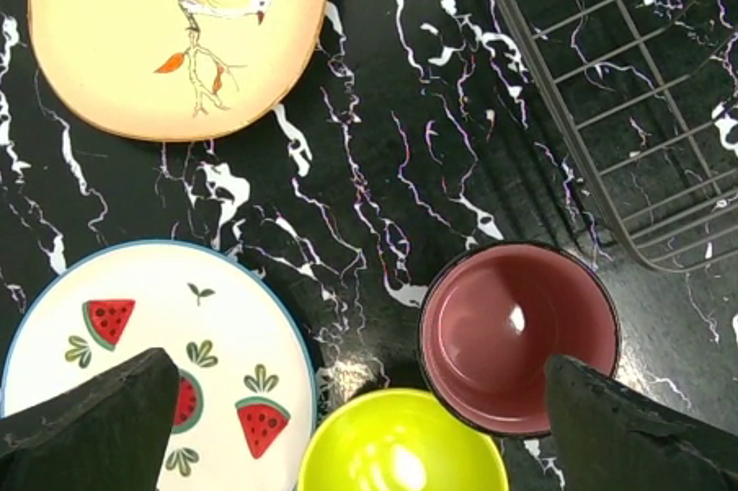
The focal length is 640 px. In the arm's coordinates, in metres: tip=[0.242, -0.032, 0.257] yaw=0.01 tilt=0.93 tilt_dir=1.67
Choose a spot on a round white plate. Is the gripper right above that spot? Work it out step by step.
Round white plate: pixel (133, 299)
Going straight down, the gripper lands at: (413, 338)
Gap right in the picture ≈ -0.179 m
Gap up in the picture ≈ 0.024 m
Picture right, in the arm's axes = (cos(yaw), sin(yaw)) = (cos(0.01), sin(0.01)) = (1.000, 0.010)
Picture up, in the arm's axes = (-sin(yaw), cos(yaw)) = (-0.010, 1.000)
Move = gap right · picture right + gap up · picture up = -0.179 · (1.000, 0.010) + 0.024 · (-0.010, 1.000) = (-0.179, 0.022) m
New position = tip + move = (0.242, -0.032) + (-0.179, 0.022) = (0.063, -0.010) m
Distance to move = √((-0.179)² + 0.022²) = 0.180 m
Lined up (within 0.02 m)? 0.180 ≥ 0.02, so no
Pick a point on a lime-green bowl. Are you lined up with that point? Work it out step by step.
Lime-green bowl: pixel (402, 486)
Going straight down, the gripper lands at: (413, 338)
Gap right in the picture ≈ -0.005 m
Gap up in the picture ≈ -0.086 m
Picture right, in the arm's axes = (cos(yaw), sin(yaw)) = (cos(0.01), sin(0.01)) = (1.000, 0.010)
Picture up, in the arm's axes = (-sin(yaw), cos(yaw)) = (-0.010, 1.000)
Move = gap right · picture right + gap up · picture up = -0.005 · (1.000, 0.010) + (-0.086) · (-0.010, 1.000) = (-0.004, -0.086) m
New position = tip + move = (0.242, -0.032) + (-0.004, -0.086) = (0.238, -0.118) m
Distance to move = √((-0.004)² + (-0.086)²) = 0.086 m
Lined up (within 0.02 m)? 0.086 ≥ 0.02, so no
